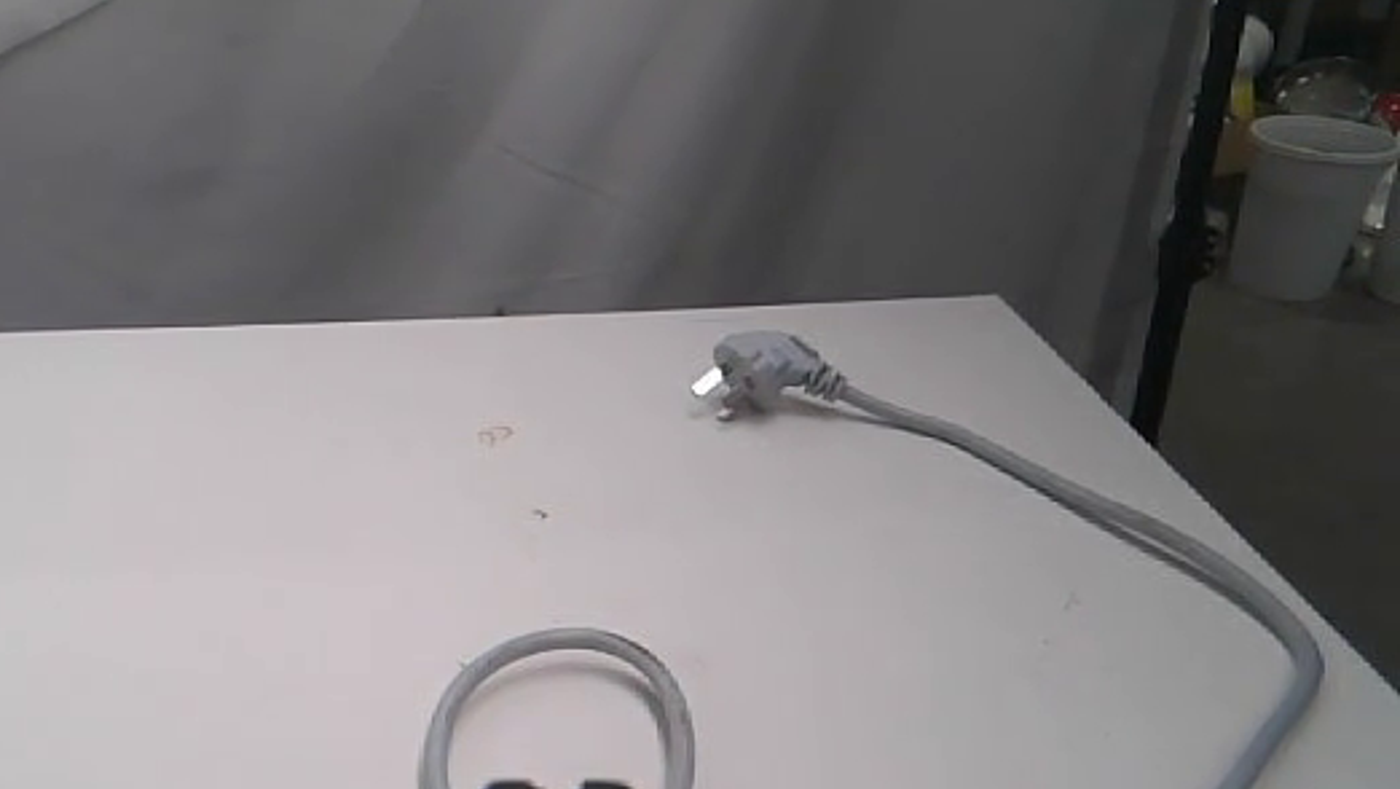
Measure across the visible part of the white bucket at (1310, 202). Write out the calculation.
Actual size ≈ 36.9 cm
Opposite edges: (1298, 301), (1329, 118)
Apparent size = √((1329 − 1298)² + (301 − 118)²) = 186 px
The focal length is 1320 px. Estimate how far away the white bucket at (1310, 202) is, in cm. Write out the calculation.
Distance from the camera = focal length × actual size / apparent size = 1320 × 36.9 / 186 = 261.9 cm
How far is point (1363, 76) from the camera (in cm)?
305.5
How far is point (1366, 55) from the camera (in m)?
3.127
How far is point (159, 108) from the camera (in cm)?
89.4
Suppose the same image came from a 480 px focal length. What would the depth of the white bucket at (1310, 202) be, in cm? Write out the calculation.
Distance from the camera = focal length × actual size / apparent size = 480 × 36.9 / 186 = 95.2 cm
